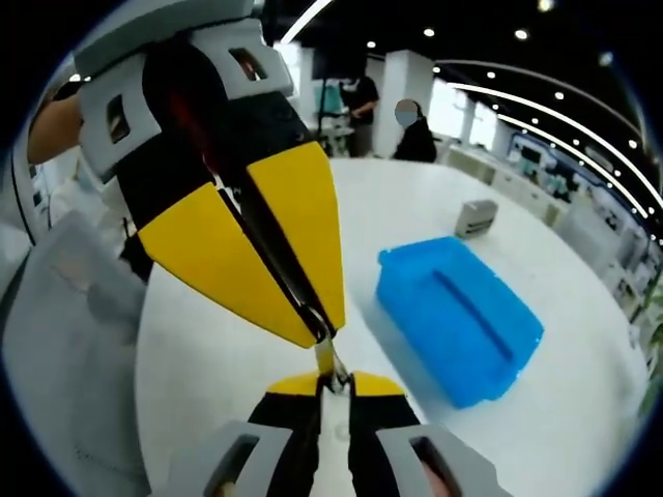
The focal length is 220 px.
Query: Who's closer to the camera, the container at pixel (461, 316) or the point at (344, 358)?
Result: point at (344, 358)
Query: What's the range from the camera to the point at (501, 334)? Use cm. Number only.
Result: 18.7
Query: the camera and the point at (406, 270) less than 10 cm apart? True or false?
Result: false
Query: The point at (459, 127) — depth? Use cm. Number only.
Result: 367.2
Query: How far do you reckon the point at (501, 334) is from the container at pixel (461, 316)? Use cm. Number only.
Result: 5.8
